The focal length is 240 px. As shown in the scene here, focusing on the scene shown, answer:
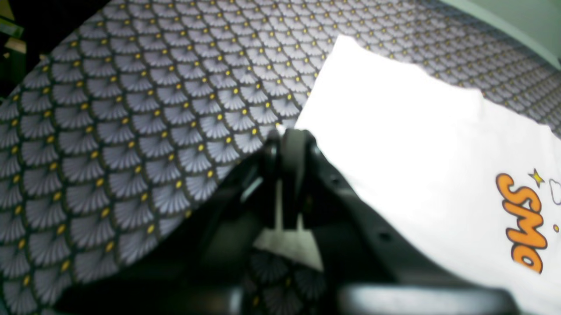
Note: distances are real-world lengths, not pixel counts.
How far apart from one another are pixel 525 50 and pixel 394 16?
30.2 cm

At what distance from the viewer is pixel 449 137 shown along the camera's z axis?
0.31 metres

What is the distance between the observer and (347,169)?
253 mm

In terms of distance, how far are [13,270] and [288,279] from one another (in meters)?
0.19

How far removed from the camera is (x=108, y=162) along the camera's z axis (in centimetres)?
20.8

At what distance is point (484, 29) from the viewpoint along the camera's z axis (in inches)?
18.98

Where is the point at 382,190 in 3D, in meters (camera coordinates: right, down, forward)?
(0.102, 0.032, 0.250)

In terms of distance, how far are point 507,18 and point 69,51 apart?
2.667 ft

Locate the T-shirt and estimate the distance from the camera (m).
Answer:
(407,144), 0.289 m

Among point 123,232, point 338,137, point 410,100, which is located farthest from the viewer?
point 410,100

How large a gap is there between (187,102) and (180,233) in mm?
223

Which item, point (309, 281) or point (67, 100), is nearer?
point (309, 281)

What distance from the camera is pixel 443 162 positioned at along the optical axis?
286mm

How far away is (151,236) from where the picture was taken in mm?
186

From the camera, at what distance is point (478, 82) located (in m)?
0.38

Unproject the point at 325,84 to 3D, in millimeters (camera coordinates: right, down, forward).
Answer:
(52, -99, 311)

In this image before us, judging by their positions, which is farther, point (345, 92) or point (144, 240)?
point (345, 92)

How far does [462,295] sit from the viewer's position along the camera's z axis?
0.04 meters
